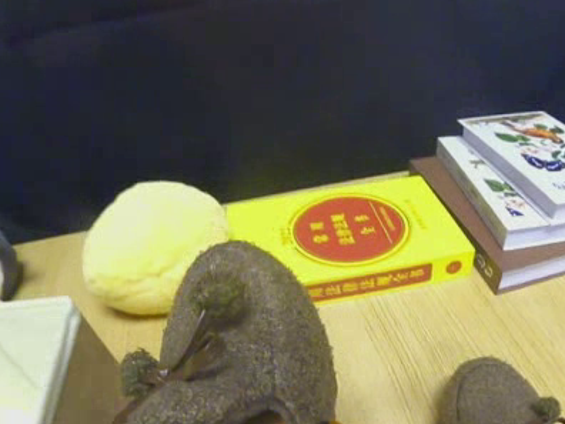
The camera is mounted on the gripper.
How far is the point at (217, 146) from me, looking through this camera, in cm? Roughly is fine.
69
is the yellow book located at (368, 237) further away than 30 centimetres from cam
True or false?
true
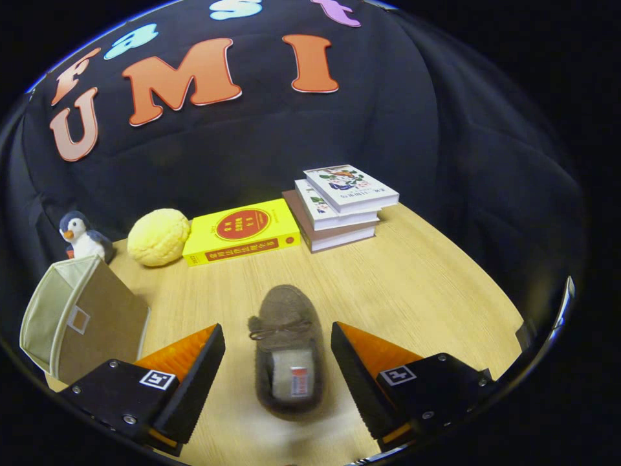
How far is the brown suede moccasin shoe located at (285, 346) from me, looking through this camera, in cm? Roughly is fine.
20
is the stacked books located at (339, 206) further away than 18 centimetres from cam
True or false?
true
